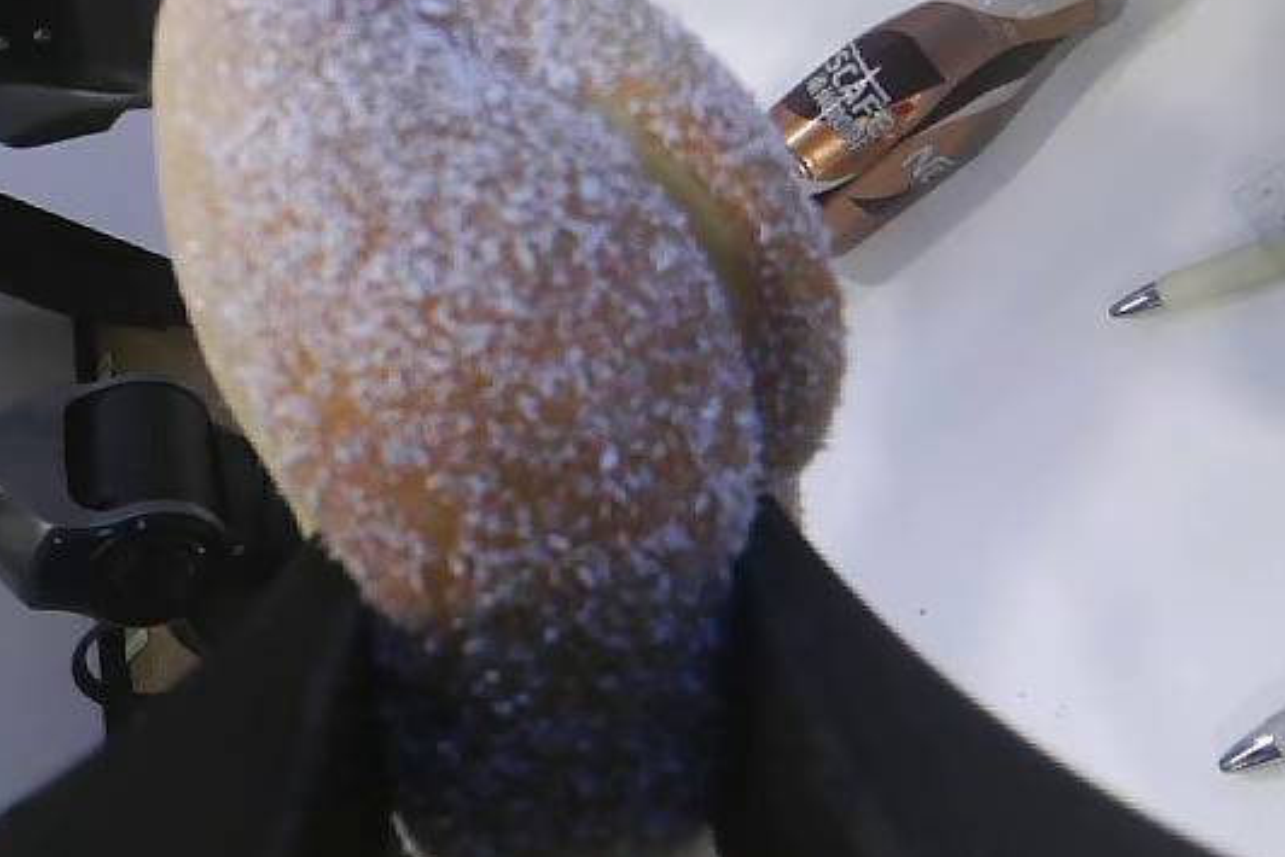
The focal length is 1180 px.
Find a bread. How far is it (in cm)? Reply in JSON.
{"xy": [501, 247], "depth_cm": 8.3}
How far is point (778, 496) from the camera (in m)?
0.105
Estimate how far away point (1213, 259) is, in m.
0.358
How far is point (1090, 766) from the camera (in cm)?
33.8
